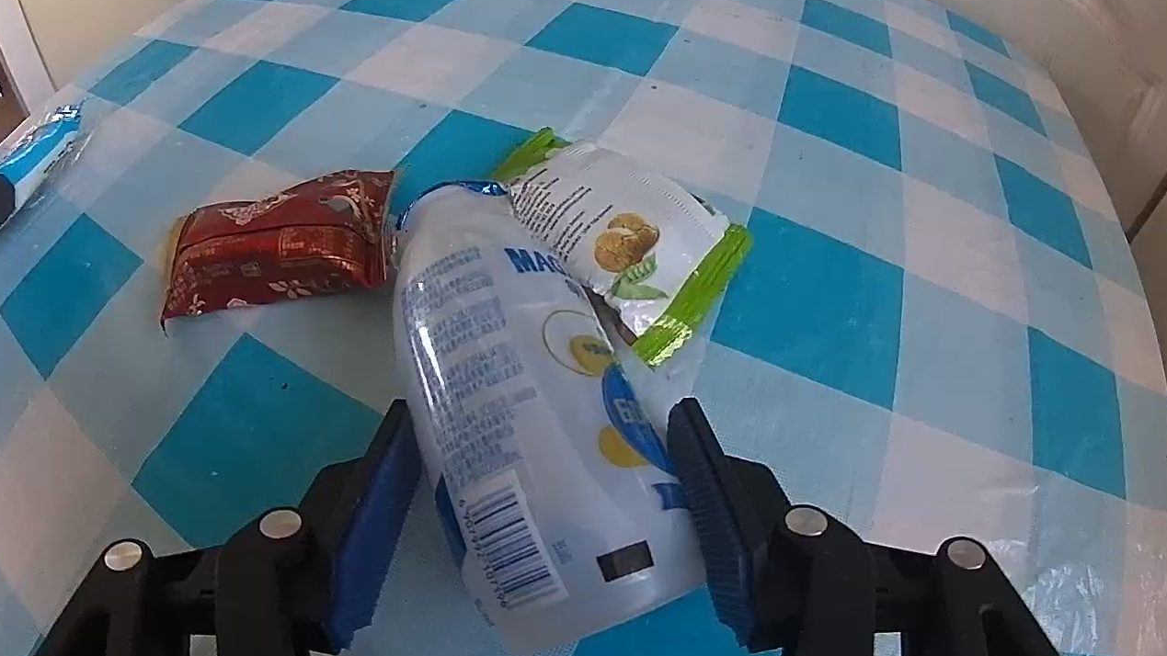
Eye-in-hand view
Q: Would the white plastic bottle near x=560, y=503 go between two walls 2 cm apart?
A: no
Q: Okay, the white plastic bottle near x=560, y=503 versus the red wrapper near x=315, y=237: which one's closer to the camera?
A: the white plastic bottle
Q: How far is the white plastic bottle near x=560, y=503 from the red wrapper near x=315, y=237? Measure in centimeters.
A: ~9.5 cm
